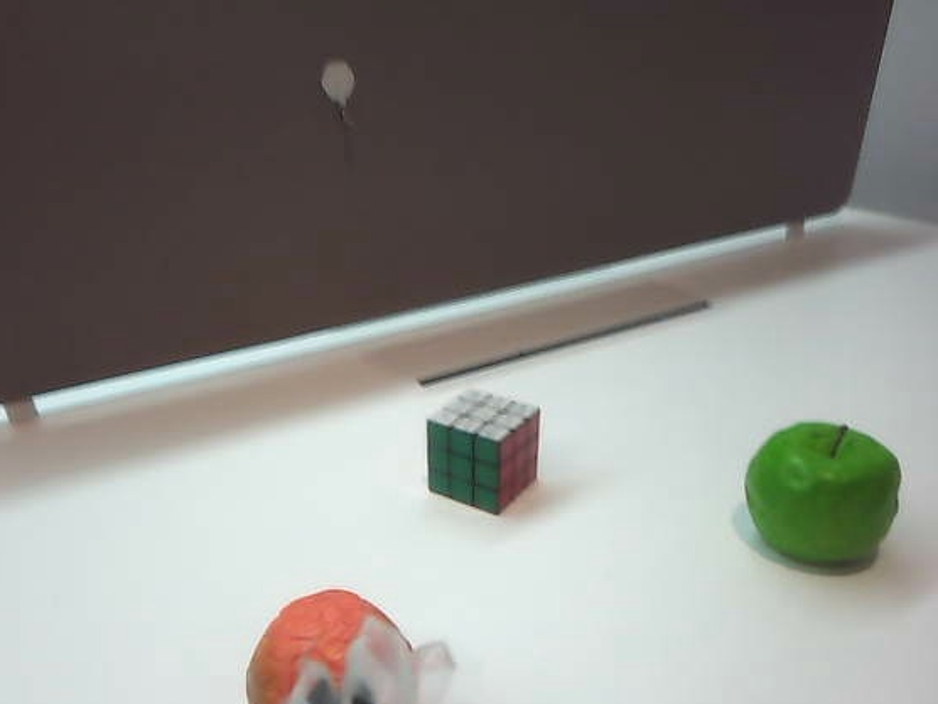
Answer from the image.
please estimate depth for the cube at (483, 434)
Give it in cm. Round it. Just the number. 49
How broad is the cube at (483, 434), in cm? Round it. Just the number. 8
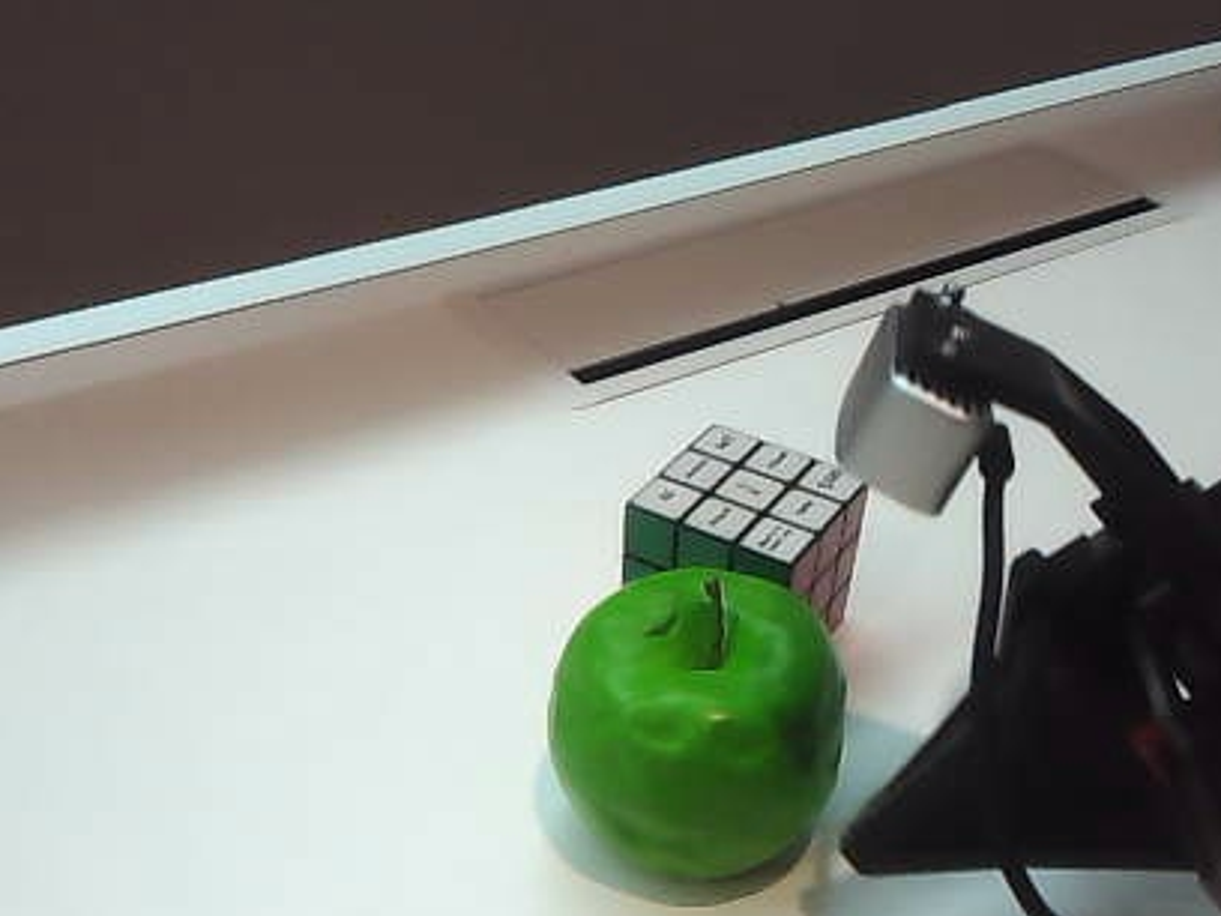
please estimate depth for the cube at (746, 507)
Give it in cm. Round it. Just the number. 41
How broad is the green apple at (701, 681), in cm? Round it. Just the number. 8
